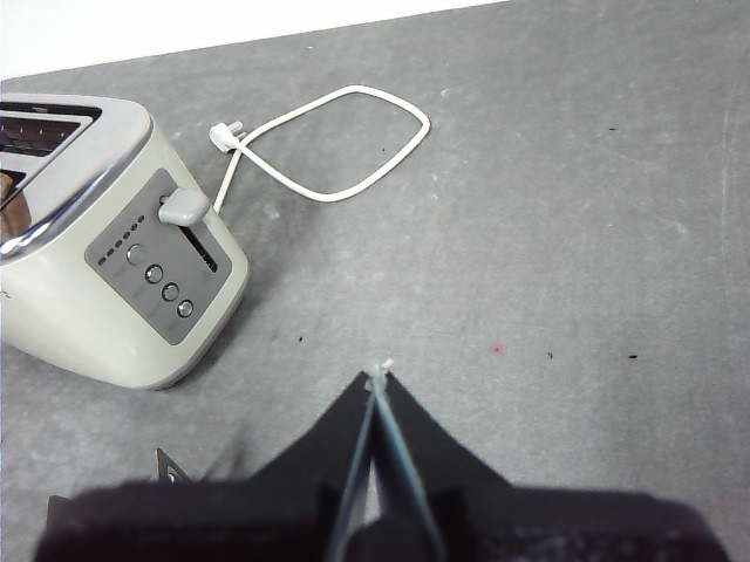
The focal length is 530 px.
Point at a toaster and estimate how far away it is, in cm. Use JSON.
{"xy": [107, 293], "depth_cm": 34.2}
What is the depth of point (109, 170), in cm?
33.0
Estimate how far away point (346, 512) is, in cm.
8.4
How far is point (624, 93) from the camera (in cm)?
52.9
